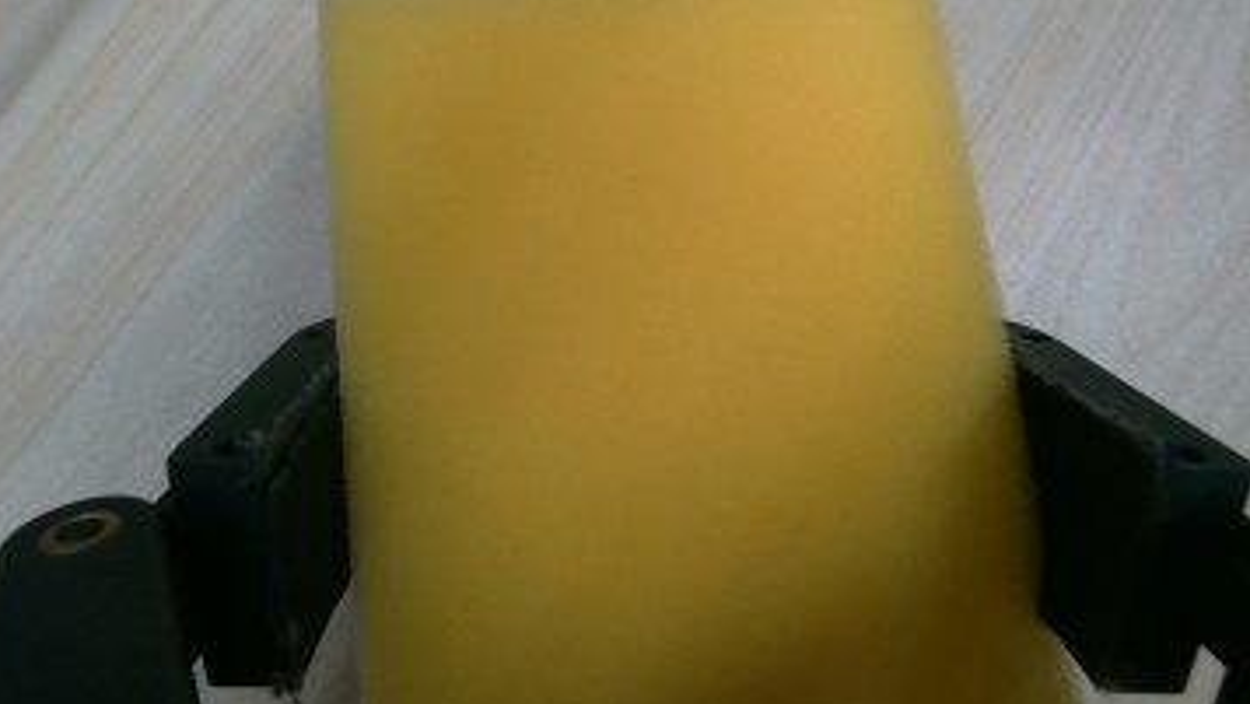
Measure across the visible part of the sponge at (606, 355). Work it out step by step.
Actual size: about 6.9 cm
Opposite edges: (348, 372), (998, 331)
Apparent size = sqrt((998 - 348)^2 + (372 - 331)^2) = 651 px
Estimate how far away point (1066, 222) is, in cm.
11.3
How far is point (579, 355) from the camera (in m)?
0.075
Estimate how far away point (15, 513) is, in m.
0.103
